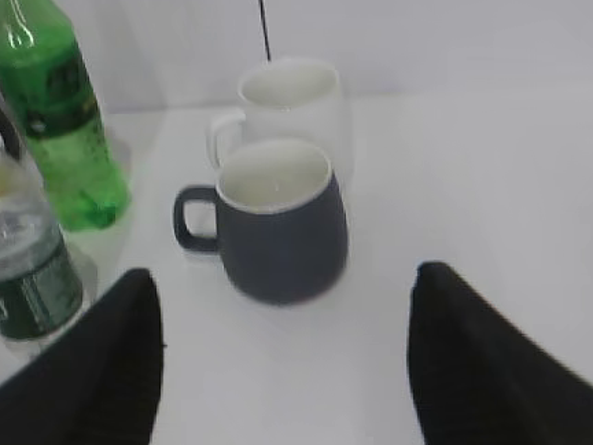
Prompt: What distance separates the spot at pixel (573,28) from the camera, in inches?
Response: 23.5 inches

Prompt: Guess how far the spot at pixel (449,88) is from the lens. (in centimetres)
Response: 63.1 centimetres

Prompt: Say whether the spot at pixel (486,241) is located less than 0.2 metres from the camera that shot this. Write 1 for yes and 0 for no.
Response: 0

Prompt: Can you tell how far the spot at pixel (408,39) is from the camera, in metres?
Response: 0.610 metres

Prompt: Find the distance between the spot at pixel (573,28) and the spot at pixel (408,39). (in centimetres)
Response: 14.5 centimetres

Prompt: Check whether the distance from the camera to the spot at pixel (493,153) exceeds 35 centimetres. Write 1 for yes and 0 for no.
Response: 1

